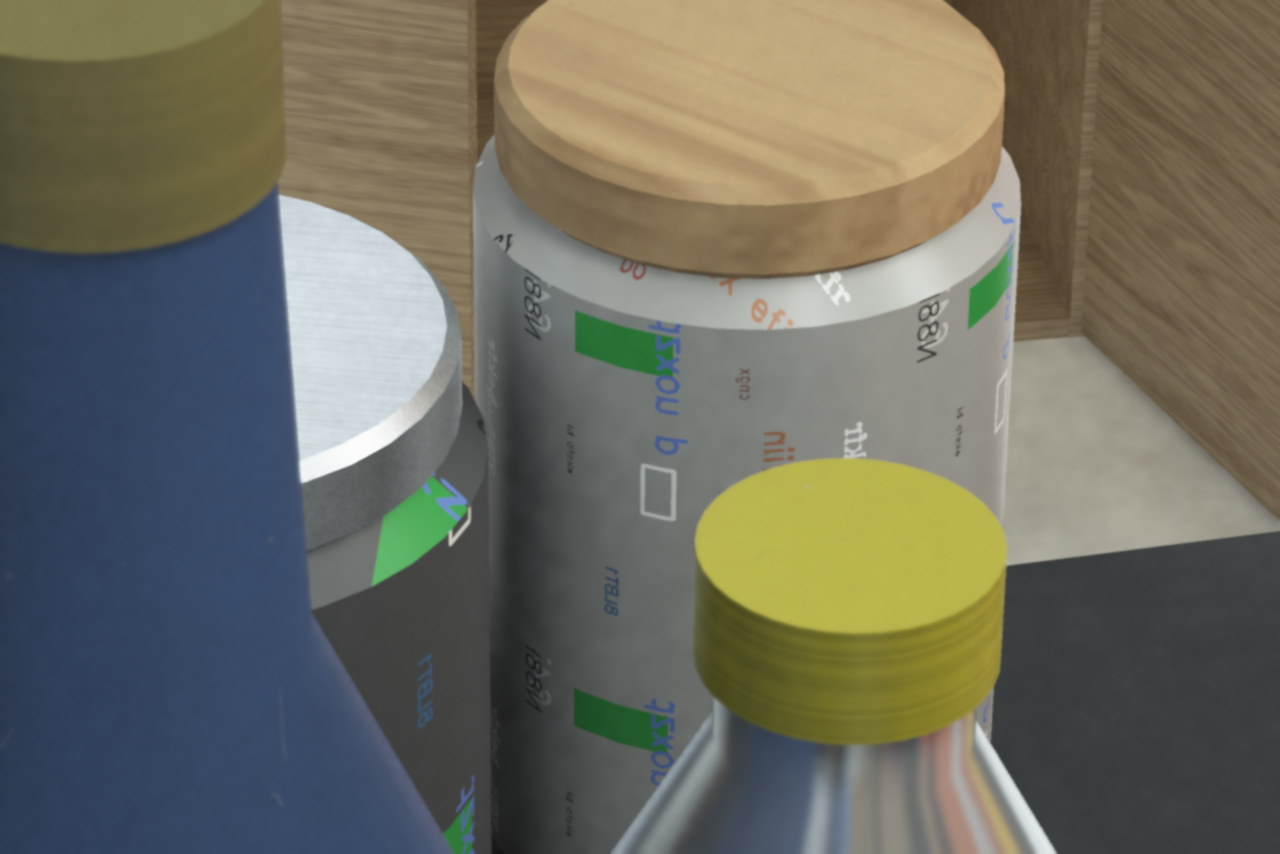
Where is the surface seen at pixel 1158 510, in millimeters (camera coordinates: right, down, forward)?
(250, 40, 2528)

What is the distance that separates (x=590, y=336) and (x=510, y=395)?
0.024 metres

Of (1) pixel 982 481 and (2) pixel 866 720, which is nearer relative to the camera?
(2) pixel 866 720

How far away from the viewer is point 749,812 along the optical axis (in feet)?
1.670

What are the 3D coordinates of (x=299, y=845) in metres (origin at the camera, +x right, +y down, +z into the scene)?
(-0.029, 0.035, 0.440)

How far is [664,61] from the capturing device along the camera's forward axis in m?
0.745

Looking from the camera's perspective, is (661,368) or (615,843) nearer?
(661,368)

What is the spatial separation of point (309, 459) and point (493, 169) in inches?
2.95

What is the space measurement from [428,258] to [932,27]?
167.5cm

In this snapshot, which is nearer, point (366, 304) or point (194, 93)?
point (194, 93)

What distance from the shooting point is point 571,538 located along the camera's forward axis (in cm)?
75.2

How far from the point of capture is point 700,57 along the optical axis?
746 millimetres

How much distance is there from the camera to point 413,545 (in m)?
0.711

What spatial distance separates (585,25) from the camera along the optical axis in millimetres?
754

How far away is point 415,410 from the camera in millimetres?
707

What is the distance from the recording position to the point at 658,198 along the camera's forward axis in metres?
0.718

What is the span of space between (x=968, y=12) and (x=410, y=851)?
2.401 metres
